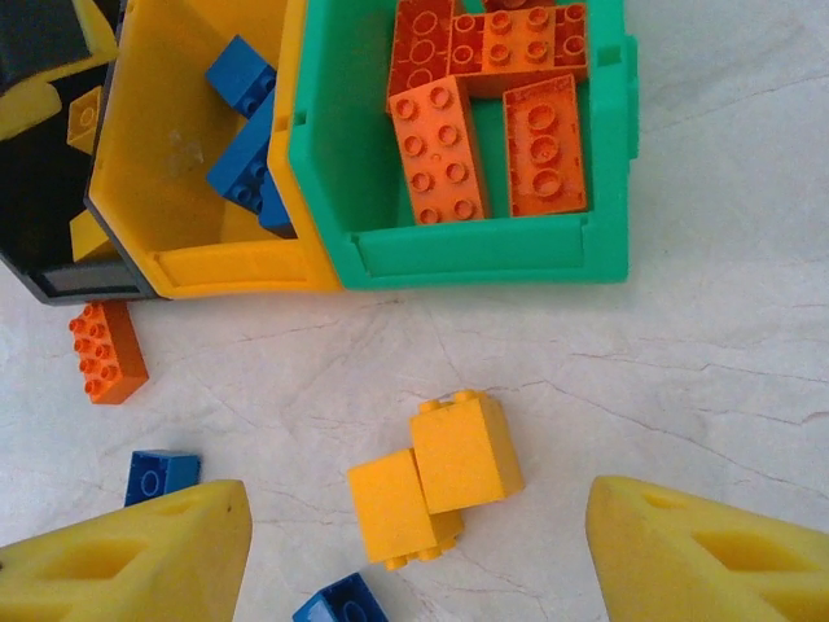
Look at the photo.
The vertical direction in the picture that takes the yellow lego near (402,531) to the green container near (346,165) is up.
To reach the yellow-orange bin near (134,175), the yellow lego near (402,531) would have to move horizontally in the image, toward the left.
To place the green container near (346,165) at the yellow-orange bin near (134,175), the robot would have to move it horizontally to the left in the image.
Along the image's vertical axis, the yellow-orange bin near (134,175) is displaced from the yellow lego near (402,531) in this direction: up.
